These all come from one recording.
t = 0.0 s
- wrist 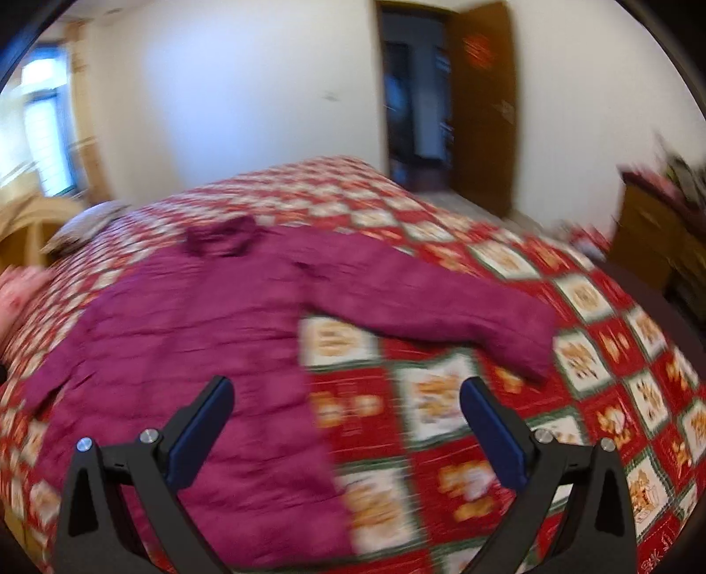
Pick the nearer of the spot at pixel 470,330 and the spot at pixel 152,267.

spot at pixel 470,330

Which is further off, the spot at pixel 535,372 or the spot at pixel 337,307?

spot at pixel 337,307

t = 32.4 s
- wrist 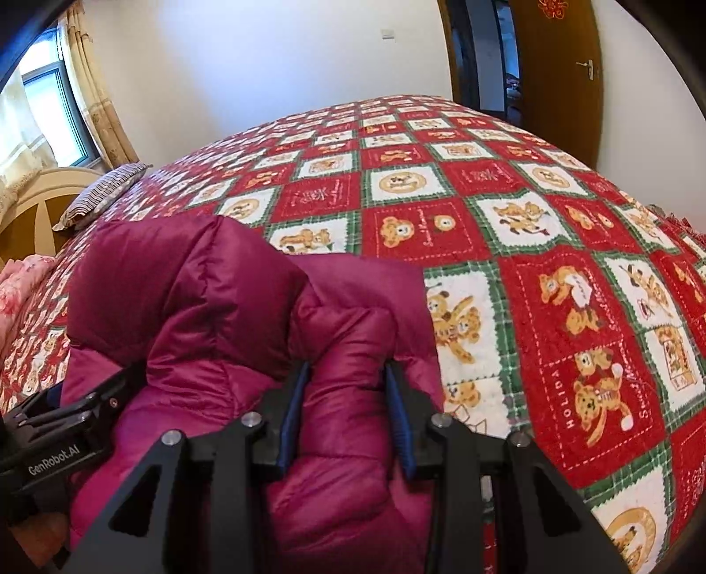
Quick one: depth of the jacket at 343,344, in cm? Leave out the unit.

11.3

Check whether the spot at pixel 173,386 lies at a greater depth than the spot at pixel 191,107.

No

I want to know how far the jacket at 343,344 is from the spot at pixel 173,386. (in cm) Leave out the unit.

8.1

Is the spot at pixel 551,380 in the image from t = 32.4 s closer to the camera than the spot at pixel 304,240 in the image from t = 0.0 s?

Yes

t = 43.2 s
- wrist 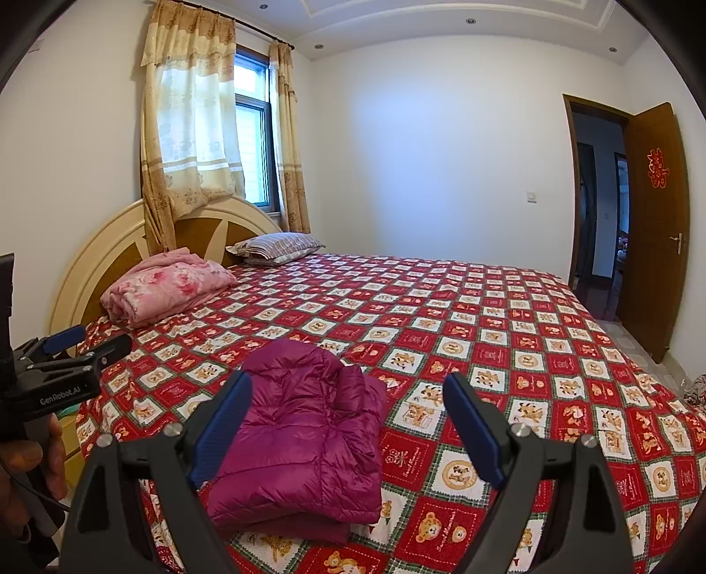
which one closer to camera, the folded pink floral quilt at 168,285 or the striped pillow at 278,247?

folded pink floral quilt

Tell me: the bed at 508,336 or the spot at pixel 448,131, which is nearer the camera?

bed at 508,336

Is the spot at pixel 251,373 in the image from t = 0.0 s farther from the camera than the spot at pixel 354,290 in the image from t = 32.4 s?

Yes

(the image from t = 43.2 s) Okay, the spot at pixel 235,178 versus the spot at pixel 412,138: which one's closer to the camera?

spot at pixel 235,178

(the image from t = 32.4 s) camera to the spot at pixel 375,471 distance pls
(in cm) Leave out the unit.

7.1

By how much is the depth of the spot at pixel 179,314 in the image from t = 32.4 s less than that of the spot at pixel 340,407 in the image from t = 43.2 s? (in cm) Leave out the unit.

25.7

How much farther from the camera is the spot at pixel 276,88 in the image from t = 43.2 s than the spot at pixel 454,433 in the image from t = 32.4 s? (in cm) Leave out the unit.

166.1

